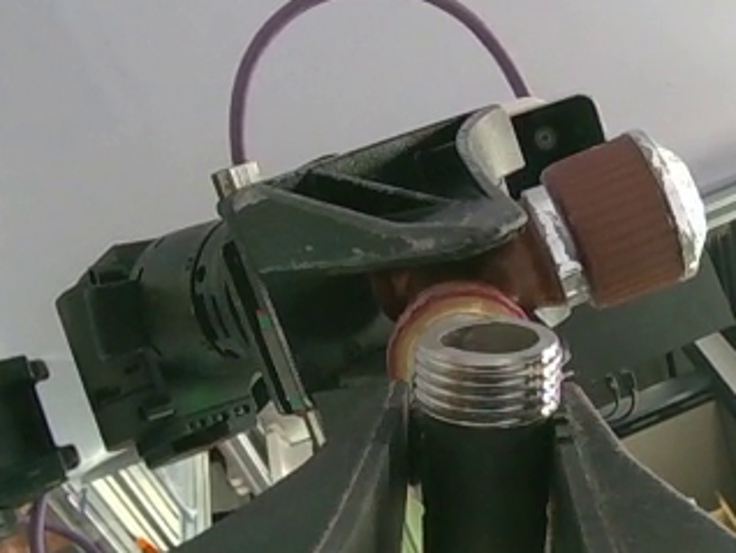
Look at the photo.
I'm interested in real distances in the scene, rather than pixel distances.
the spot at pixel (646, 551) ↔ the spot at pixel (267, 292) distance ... 167 mm
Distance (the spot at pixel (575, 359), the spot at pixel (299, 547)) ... 956 mm
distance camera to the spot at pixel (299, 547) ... 82 mm
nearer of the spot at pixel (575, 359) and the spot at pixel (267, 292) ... The spot at pixel (267, 292)
